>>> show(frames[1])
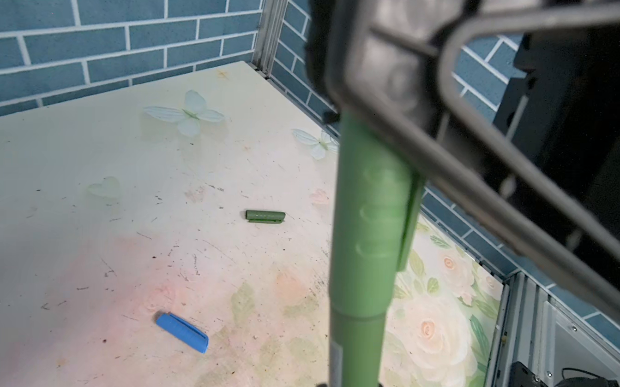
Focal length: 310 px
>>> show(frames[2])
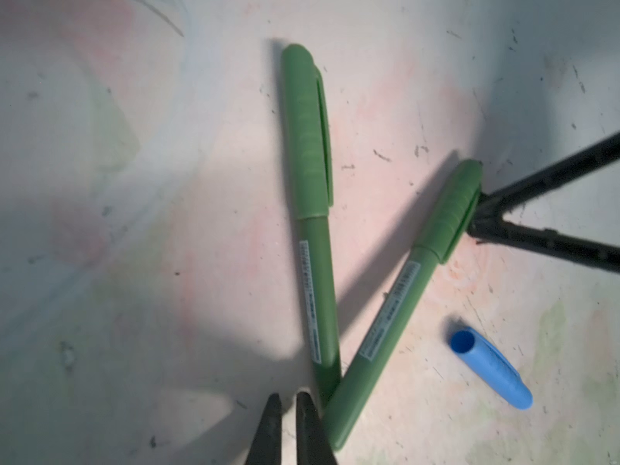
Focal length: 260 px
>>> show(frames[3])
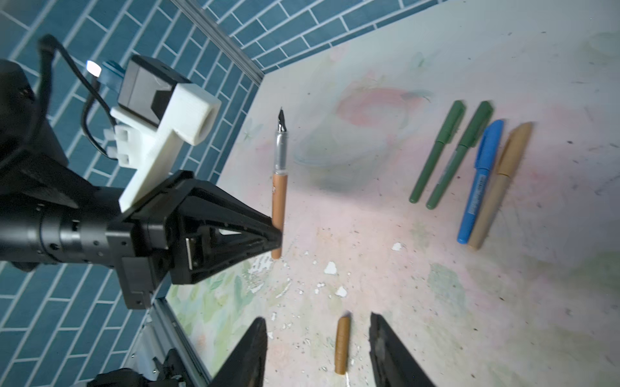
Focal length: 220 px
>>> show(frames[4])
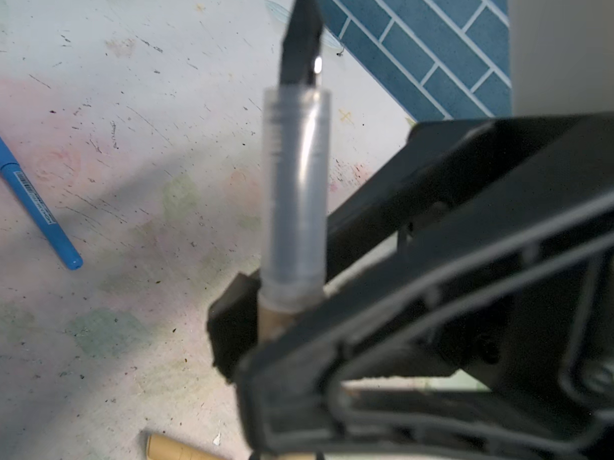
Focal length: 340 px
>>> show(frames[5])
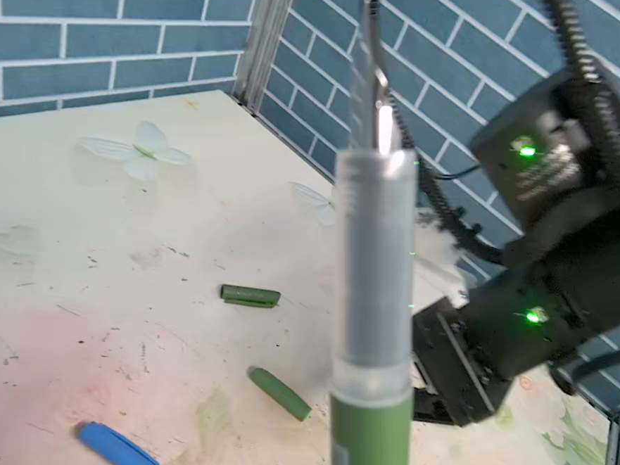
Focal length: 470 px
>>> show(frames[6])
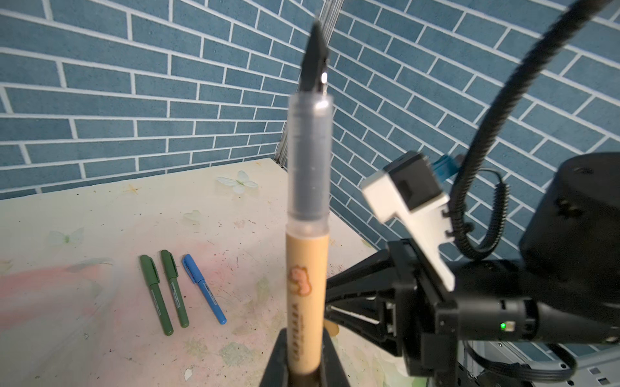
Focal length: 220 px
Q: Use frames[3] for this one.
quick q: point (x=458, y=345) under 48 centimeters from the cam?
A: yep
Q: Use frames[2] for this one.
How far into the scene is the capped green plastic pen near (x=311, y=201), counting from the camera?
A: The camera is 9.5 centimeters from the capped green plastic pen near (x=311, y=201).
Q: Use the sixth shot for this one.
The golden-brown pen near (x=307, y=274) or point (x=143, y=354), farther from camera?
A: I think point (x=143, y=354).
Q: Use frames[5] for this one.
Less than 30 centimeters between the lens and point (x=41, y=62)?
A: nope
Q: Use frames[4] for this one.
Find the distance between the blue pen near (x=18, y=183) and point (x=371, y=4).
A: I get 53.4 centimeters.
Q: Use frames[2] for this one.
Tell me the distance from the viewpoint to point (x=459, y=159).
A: That's 14.8 centimeters.
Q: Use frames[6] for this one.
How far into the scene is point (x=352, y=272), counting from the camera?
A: The camera is 19.0 centimeters from point (x=352, y=272).
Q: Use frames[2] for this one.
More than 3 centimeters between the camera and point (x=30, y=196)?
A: yep
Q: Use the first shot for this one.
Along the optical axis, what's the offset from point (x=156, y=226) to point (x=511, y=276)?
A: Just about 20.2 centimeters.
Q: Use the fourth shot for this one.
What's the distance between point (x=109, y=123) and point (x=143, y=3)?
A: roughly 17.3 centimeters
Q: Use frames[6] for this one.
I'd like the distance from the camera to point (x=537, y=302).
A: Depth: 13.5 centimeters.
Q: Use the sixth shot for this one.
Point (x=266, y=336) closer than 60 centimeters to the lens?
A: yep
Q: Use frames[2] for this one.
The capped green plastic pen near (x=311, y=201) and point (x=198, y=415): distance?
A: About 7.8 centimeters.
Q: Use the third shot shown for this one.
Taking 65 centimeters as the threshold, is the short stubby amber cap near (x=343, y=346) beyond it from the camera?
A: nope
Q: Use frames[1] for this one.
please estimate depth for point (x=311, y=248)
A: Around 47.2 centimeters.
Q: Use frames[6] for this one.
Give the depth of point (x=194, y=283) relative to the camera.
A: 38.0 centimeters, roughly.
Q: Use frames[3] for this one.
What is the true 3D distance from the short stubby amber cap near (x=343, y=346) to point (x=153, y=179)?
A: They're about 25.5 centimeters apart.
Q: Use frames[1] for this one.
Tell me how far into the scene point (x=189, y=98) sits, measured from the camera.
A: The camera is 58.2 centimeters from point (x=189, y=98).
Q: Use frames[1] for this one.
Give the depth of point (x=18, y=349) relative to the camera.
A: Depth: 30.2 centimeters.
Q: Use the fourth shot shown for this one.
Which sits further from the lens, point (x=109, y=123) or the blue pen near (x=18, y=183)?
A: Point (x=109, y=123) is more distant.
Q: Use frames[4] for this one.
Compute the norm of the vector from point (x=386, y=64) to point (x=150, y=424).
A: Around 57.9 centimeters.
